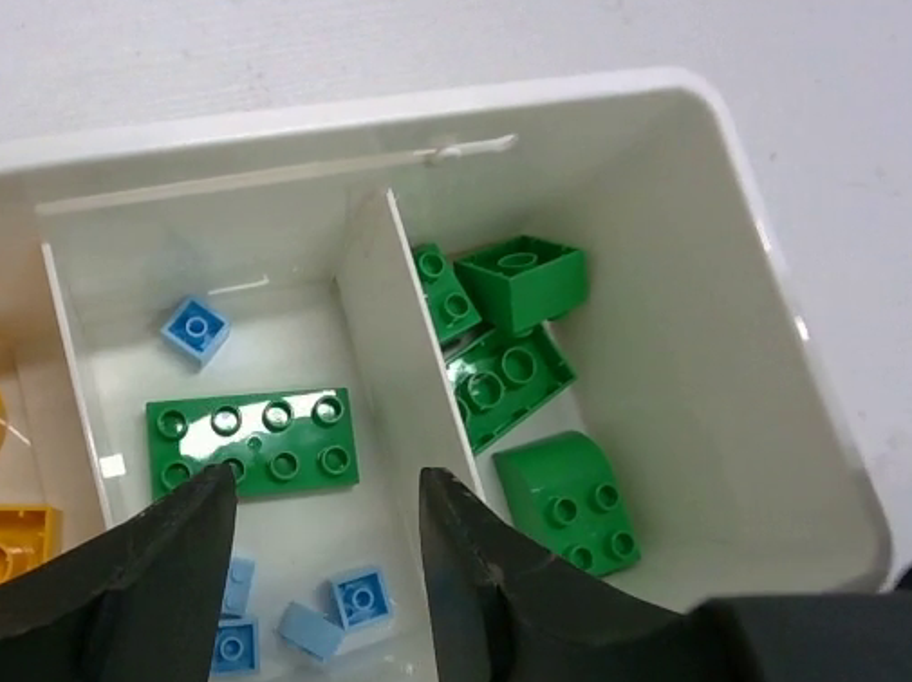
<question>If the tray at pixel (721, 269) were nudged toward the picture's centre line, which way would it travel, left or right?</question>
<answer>Left.</answer>
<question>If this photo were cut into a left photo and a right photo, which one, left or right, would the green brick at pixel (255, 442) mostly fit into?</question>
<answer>Left.</answer>
